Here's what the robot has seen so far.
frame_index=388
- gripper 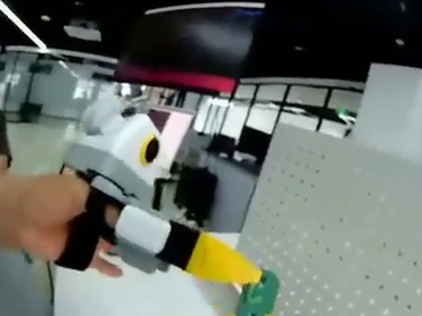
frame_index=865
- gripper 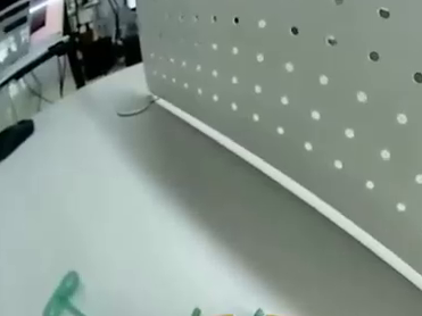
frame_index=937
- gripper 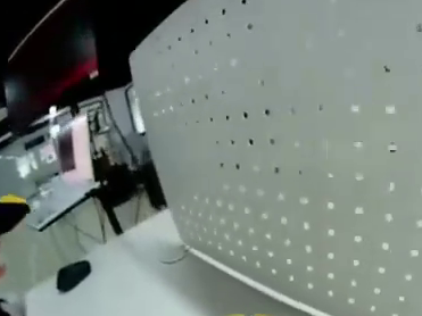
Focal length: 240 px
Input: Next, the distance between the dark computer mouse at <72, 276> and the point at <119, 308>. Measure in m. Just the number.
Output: 0.17
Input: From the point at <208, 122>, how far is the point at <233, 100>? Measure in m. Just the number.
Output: 0.05
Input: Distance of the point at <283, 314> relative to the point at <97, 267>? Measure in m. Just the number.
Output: 0.41
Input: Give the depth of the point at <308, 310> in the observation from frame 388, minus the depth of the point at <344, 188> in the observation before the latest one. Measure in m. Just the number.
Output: 0.16
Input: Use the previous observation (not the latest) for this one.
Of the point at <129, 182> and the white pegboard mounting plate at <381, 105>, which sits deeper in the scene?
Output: point at <129, 182>
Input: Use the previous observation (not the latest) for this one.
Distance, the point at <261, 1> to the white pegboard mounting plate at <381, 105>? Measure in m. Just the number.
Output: 0.10
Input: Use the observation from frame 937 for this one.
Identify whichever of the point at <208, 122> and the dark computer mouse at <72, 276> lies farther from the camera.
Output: dark computer mouse at <72, 276>
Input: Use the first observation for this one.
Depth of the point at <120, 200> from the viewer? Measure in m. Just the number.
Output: 0.16
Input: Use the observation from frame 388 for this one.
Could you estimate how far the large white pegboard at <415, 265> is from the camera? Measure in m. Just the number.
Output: 0.19
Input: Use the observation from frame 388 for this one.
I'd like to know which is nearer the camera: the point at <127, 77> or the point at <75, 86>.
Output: point at <127, 77>
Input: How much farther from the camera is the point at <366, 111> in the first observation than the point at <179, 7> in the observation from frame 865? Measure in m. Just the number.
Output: 2.17
